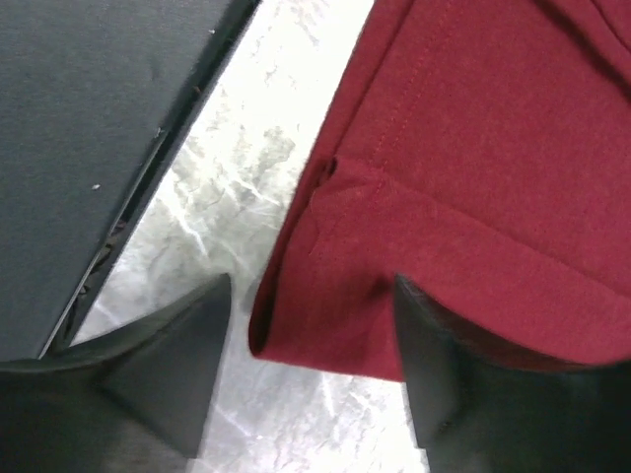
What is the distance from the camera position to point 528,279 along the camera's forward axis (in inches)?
7.42

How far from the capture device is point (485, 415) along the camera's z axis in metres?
0.062

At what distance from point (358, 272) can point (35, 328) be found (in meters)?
0.121

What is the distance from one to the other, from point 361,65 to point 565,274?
0.146 meters

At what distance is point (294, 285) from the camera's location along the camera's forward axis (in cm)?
15.2

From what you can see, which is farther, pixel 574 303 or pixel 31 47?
pixel 574 303

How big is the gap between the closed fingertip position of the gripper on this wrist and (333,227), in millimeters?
23

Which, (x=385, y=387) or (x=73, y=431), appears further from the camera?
(x=385, y=387)

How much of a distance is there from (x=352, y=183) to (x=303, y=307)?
0.173 ft

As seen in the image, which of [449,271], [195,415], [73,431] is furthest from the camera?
[449,271]

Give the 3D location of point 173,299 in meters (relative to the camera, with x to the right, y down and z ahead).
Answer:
(-0.057, 0.025, 0.147)

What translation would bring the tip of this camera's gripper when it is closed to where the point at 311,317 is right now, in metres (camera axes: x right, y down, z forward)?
(0.000, 0.015, 0.008)

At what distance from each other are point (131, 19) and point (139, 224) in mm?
65

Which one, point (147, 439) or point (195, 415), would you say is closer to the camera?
point (147, 439)

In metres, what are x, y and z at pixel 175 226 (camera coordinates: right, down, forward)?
(-0.053, -0.003, 0.139)

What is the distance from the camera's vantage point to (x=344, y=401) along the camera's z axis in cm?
18.6

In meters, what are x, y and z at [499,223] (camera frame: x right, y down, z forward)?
(0.078, -0.005, 0.172)

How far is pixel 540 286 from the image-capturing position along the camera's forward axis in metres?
0.192

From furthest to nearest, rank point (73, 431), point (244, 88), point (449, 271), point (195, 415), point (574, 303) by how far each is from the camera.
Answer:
point (574, 303) → point (449, 271) → point (244, 88) → point (195, 415) → point (73, 431)

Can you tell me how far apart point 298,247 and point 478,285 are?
91 millimetres

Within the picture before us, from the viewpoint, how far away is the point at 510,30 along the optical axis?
14.4cm

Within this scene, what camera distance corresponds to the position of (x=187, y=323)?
0.337ft

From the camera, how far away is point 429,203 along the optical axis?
0.158 meters

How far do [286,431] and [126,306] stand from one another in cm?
9.5

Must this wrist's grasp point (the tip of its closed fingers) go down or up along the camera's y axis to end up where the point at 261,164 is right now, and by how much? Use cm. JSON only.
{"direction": "up", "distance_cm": 4.4}

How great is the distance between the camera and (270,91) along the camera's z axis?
132 mm

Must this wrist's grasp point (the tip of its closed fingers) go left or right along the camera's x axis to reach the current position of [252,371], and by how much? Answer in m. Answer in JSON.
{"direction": "left", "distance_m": 0.025}
